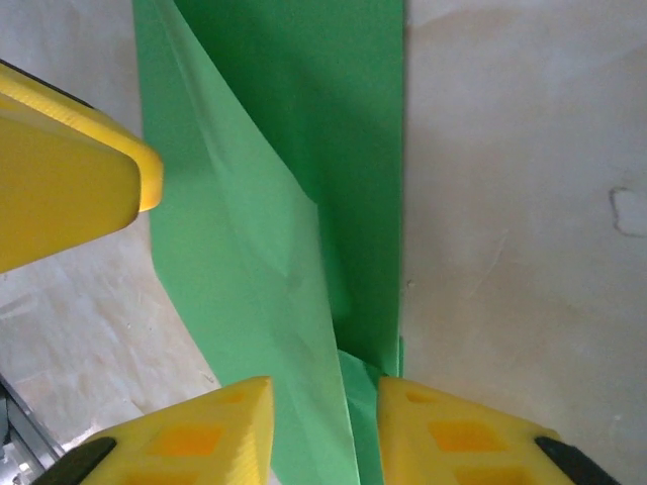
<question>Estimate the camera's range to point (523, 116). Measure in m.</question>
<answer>0.072</answer>
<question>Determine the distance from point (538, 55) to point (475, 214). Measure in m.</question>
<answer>0.030</answer>
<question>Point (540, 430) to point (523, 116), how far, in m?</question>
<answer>0.055</answer>
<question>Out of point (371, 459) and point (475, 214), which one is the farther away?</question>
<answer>point (371, 459)</answer>
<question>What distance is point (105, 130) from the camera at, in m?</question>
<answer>0.102</answer>
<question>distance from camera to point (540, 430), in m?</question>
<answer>0.065</answer>
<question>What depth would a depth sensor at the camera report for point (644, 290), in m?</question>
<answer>0.066</answer>
